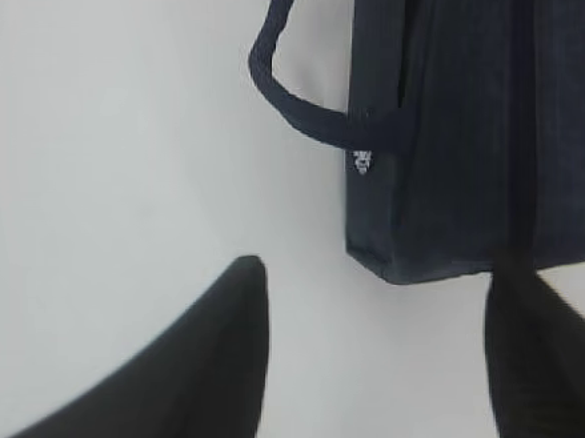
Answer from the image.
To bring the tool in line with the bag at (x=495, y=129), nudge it right.
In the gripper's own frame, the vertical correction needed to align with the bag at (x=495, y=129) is 2.5 centimetres down.
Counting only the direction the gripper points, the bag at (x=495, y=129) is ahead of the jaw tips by 16.3 centimetres.
